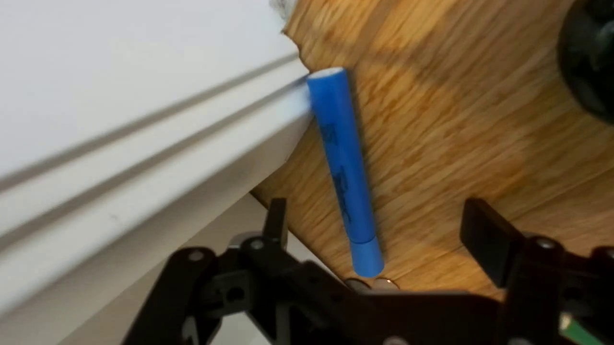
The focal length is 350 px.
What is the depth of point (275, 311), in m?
0.10
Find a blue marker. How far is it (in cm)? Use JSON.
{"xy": [327, 82], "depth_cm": 15.4}
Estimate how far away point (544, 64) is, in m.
0.12
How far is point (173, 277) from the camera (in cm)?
10.0
